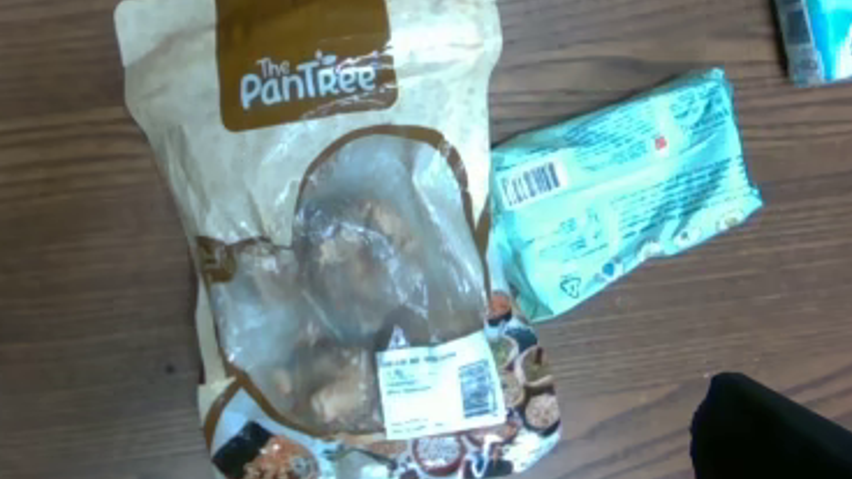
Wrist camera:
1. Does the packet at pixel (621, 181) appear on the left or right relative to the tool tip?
right
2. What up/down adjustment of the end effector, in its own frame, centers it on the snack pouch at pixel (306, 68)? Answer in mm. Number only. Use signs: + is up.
-32
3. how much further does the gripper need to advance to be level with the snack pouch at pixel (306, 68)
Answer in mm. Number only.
201
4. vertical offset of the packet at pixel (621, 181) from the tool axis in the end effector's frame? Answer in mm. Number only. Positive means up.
-86
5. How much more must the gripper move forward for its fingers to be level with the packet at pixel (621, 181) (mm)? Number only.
208
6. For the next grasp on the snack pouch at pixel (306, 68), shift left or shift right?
left
